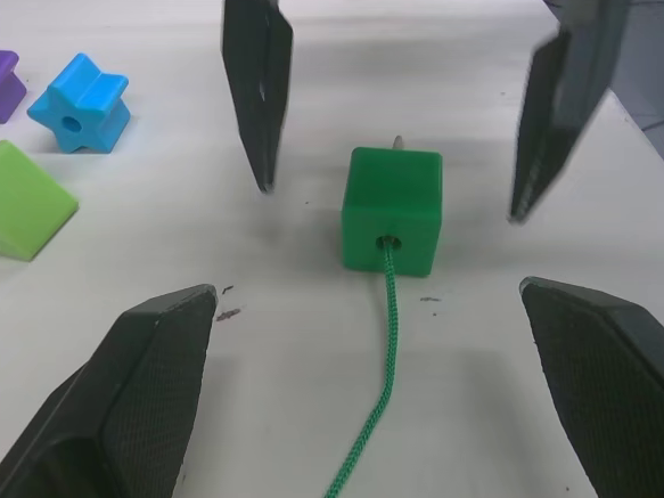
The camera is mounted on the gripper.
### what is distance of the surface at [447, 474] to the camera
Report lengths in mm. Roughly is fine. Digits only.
106

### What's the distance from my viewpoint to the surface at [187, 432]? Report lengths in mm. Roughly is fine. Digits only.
82

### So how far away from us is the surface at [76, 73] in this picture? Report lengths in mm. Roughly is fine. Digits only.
183

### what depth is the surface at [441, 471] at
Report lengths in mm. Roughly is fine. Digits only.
107

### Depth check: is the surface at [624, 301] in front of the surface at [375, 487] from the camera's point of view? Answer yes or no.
Yes.

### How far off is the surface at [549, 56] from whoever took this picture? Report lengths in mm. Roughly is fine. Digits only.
114

